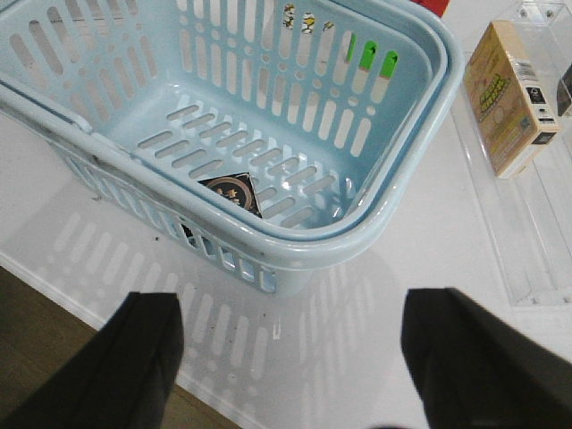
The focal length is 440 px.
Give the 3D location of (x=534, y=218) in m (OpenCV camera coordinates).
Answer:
(0.265, 0.015, 0.468)

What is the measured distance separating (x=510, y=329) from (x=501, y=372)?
0.43 inches

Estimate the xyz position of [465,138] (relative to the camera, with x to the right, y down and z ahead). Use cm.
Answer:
(21.1, -7.7, 51.5)

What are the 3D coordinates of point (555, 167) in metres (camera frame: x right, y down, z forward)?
(0.307, -0.041, 0.502)

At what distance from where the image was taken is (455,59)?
1.005 feet

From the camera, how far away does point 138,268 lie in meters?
0.407

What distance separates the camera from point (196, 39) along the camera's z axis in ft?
1.485

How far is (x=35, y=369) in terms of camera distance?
3.463ft

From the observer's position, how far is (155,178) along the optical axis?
9.45 inches

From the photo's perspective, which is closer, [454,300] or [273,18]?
[454,300]

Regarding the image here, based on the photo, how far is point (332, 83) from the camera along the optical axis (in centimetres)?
39.9

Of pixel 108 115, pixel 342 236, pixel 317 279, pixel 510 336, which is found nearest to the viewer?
pixel 510 336

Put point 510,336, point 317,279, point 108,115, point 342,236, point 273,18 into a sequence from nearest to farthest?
point 510,336
point 342,236
point 273,18
point 317,279
point 108,115

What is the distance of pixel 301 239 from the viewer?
0.229 metres

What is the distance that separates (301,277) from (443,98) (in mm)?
162

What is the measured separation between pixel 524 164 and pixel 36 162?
0.503m

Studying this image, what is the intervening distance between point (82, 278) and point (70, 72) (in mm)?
181

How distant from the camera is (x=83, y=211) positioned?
431 millimetres

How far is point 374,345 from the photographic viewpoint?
1.279 feet

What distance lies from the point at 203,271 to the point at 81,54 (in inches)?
8.62

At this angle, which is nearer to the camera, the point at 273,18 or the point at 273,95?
the point at 273,18

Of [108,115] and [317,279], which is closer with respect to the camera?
[317,279]

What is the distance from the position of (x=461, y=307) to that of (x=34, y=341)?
122.2cm
